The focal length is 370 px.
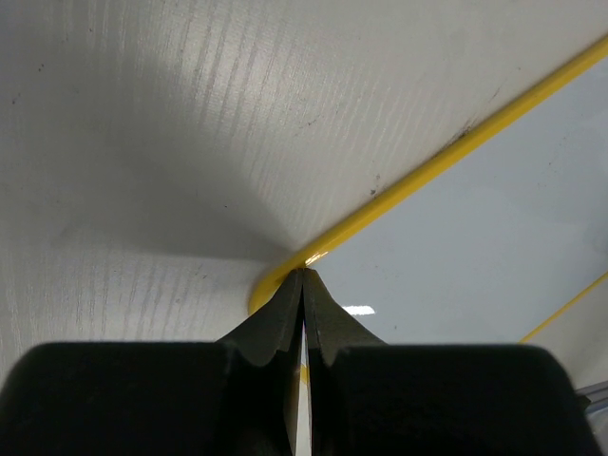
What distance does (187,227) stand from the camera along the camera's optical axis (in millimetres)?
124

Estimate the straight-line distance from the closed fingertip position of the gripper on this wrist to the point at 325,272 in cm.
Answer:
1.5

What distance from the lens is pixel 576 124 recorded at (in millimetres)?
185

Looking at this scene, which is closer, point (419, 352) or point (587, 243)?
point (419, 352)

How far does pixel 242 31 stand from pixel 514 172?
0.480 ft

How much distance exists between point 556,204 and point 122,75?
22.6 centimetres

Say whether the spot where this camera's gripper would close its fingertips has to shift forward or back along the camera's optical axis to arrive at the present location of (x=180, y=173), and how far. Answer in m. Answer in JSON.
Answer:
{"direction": "back", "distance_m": 0.035}

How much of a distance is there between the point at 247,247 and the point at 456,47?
0.347ft

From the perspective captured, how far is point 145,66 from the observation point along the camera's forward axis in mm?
97

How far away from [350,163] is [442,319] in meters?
0.130

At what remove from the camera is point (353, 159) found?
0.139 m

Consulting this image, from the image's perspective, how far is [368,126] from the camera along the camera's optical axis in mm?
135

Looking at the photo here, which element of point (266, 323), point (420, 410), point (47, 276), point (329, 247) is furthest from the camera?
point (329, 247)

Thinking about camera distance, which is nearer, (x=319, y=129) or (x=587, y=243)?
(x=319, y=129)

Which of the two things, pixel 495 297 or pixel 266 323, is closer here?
pixel 266 323

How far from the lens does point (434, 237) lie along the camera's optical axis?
18.1 centimetres

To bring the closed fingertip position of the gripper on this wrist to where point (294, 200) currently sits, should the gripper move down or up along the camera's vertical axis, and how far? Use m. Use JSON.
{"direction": "up", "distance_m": 0.029}

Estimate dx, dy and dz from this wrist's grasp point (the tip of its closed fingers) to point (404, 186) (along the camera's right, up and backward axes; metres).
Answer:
(0.043, 0.037, -0.006)

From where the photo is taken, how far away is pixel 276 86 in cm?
11.4

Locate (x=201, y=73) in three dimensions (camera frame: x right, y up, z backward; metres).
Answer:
(-0.029, 0.045, -0.104)

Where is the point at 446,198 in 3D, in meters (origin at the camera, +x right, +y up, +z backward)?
(0.064, 0.016, -0.170)

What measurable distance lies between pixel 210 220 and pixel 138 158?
0.031m

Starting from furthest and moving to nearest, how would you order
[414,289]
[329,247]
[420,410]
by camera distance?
1. [414,289]
2. [329,247]
3. [420,410]

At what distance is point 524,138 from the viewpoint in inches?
6.81

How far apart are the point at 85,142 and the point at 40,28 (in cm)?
2.7

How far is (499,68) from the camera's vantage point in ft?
0.485

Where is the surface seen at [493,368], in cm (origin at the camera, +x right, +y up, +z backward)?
(1.6, -1.1, -3.1)
